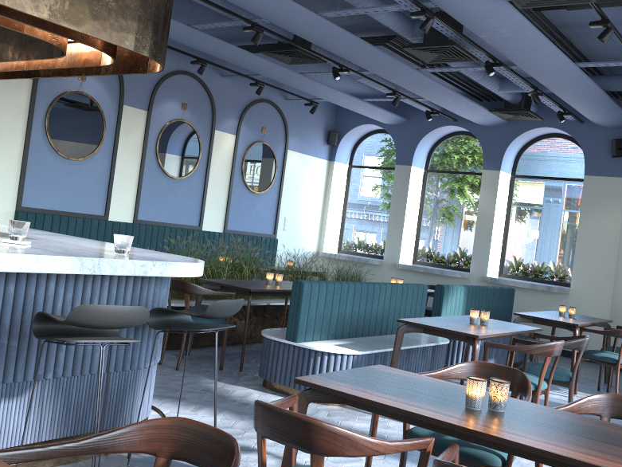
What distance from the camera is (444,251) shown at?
1215 centimetres

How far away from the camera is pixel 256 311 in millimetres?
8013

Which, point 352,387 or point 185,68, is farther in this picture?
point 185,68

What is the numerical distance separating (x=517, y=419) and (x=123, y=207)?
7590mm

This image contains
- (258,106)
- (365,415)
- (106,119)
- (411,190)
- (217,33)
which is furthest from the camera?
(411,190)

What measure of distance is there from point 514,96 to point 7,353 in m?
8.39

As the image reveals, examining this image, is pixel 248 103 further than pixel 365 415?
Yes

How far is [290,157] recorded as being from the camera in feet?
39.9

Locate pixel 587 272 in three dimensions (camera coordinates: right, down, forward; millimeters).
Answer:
(4021, 561, 10265)

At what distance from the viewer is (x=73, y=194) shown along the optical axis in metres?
8.80

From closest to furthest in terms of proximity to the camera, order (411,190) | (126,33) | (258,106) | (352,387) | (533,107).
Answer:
(352,387), (126,33), (533,107), (258,106), (411,190)

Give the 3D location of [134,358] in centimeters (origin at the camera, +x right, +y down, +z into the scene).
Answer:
(-98, 69, 394)

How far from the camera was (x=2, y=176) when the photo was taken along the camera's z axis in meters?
8.03

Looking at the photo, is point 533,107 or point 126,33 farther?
point 533,107

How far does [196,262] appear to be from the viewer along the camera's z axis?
13.1 feet

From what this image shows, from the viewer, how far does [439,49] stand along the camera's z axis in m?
7.32

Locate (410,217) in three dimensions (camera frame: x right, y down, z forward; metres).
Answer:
(1.73, -0.27, 12.26)

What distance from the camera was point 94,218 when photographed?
9060 mm

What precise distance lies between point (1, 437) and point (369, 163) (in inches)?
410

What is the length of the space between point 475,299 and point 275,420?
21.5 feet

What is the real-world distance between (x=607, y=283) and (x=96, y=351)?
8325 millimetres

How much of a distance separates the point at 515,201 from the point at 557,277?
1404mm

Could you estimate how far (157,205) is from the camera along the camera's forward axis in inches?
390
